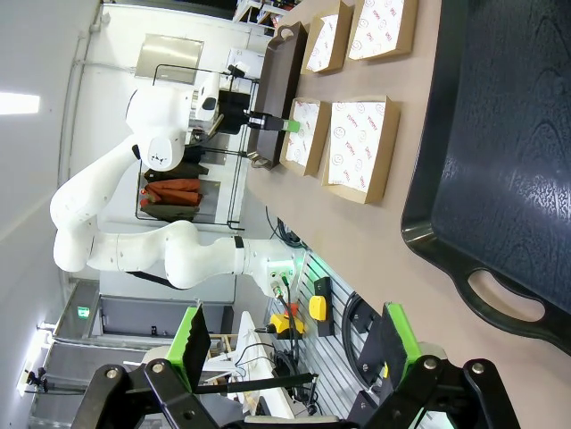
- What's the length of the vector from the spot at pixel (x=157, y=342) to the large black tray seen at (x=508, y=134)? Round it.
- 436 centimetres
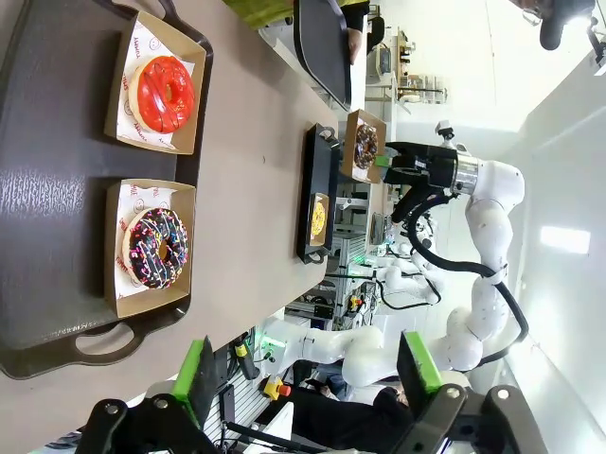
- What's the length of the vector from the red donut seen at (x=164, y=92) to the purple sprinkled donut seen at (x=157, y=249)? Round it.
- 18 centimetres
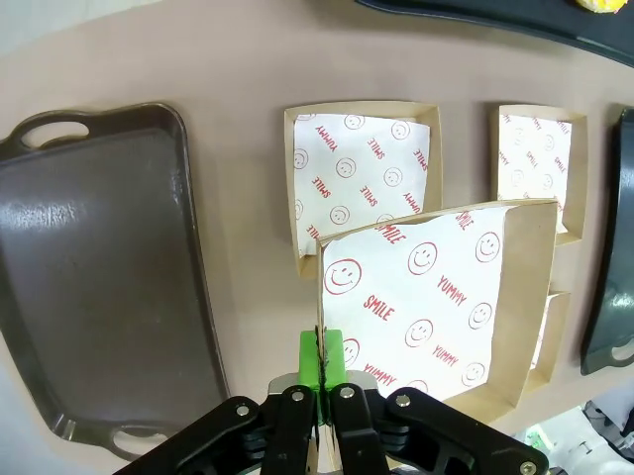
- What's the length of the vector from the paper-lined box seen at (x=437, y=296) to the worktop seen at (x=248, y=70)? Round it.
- 24 centimetres
